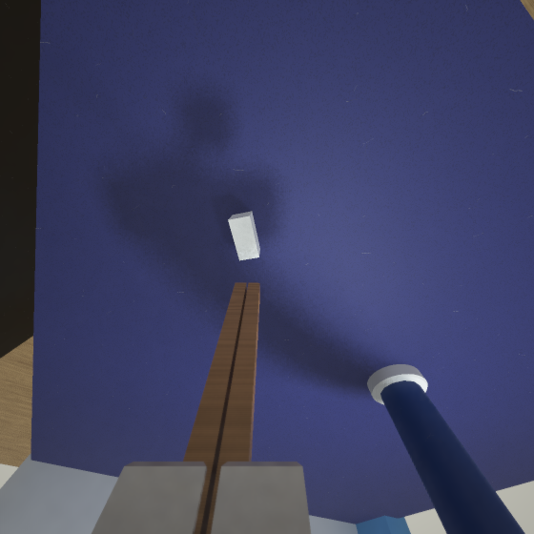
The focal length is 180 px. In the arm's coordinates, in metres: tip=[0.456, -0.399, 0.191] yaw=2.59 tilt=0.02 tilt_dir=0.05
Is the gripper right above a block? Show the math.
Block: at (244, 236)
Where the gripper would land: (258, 232)
Offset right in the image ≈ -0.013 m
Offset up in the image ≈ 0.004 m
Image right, in the arm's axes = (cos(yaw), sin(yaw)) = (cos(2.59), sin(2.59)) = (-0.852, 0.524)
Image up, in the arm's axes = (-sin(yaw), cos(yaw)) = (-0.524, -0.852)
Move = offset right × image right + offset up × image up = -0.013 × (-0.852, 0.524) + 0.004 × (-0.524, -0.852) = (0.009, -0.010) m
Goal = tip + move = (0.456, -0.399) + (0.009, -0.010) = (0.465, -0.409) m
Length of the move = √(0.009² + (-0.010)²) = 0.013 m
Lined up (within 0.02 m)? 0.013 < 0.02, so yes
